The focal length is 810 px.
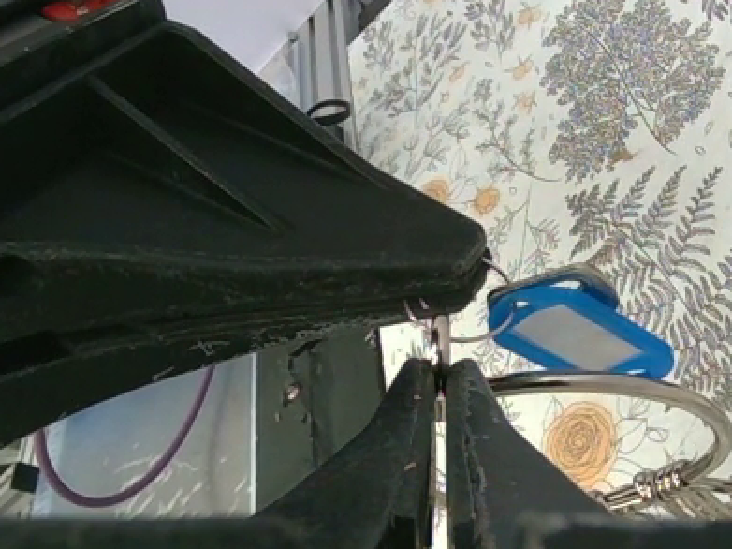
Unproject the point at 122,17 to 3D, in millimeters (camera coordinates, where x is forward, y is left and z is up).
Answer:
(159, 46, 49)

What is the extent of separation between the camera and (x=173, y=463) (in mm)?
643

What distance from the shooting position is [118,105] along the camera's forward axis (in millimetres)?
154

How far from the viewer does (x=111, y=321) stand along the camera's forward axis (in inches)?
5.58

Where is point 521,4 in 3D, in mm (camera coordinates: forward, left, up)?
(537, -105, 182)

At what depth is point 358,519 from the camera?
76mm

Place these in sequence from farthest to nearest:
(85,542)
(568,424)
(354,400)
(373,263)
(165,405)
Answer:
(165,405) → (354,400) → (568,424) → (373,263) → (85,542)

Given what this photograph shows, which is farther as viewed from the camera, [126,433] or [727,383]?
[126,433]

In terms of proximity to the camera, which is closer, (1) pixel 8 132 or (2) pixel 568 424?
(1) pixel 8 132

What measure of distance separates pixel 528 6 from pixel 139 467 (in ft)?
1.555

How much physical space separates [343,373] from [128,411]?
0.320 meters

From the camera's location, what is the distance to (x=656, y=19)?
426 millimetres

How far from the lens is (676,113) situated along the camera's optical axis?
38.8cm

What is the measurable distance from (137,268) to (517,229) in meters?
0.335

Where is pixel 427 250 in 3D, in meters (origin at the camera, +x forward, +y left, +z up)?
(0.148, -0.012, 0.004)

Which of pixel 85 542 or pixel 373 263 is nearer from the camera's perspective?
pixel 85 542

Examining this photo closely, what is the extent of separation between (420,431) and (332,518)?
0.030 m

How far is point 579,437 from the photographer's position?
355mm

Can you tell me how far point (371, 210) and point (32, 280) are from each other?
59mm

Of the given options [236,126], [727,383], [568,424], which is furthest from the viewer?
[568,424]

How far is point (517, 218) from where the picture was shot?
17.75 inches

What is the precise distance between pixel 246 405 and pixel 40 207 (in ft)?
1.492

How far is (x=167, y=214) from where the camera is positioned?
151 mm
